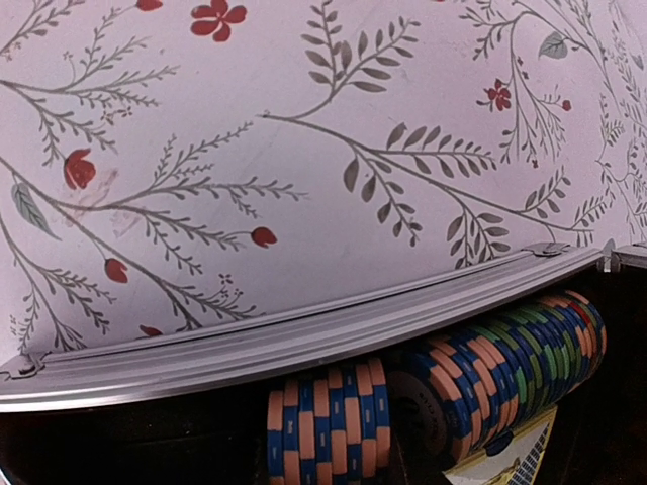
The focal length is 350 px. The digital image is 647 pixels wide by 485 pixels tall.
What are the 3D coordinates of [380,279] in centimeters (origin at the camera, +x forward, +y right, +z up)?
(10.9, 1.8, -1.2)

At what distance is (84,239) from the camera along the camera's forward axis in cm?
8.2

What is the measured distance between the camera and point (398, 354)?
8.4cm

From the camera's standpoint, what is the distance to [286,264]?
0.099 m

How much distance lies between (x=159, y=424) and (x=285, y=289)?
59 millimetres

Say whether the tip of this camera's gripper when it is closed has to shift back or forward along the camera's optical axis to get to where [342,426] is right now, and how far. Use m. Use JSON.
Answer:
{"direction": "back", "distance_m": 0.027}

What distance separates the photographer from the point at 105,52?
7.7cm

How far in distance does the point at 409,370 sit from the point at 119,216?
88 mm

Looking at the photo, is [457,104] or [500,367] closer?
[500,367]

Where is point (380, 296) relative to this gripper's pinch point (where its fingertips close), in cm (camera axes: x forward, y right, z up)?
(1.1, 1.6, 3.5)

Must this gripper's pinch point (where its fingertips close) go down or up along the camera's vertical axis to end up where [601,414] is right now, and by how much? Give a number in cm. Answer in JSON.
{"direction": "down", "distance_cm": 2.2}

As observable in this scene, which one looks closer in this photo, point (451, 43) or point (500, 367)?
point (500, 367)

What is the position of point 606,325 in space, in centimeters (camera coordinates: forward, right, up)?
(9.7, 10.5, -3.2)

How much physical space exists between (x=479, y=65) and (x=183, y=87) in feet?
0.353

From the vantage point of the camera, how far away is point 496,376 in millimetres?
78

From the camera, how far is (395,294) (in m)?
0.105

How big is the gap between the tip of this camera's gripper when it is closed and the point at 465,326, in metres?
0.048

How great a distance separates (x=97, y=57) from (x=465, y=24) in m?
0.132

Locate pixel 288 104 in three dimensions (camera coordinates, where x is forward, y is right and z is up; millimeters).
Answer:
(95, -11, 40)

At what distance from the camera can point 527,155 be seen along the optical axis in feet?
0.407

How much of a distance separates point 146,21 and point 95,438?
130mm

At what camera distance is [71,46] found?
73mm

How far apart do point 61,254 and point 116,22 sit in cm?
7.2

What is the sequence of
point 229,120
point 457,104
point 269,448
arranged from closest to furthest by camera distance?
1. point 269,448
2. point 229,120
3. point 457,104

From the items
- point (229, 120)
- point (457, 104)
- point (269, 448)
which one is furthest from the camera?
point (457, 104)

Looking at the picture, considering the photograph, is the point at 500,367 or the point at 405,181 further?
the point at 405,181

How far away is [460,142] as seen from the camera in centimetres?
11.3
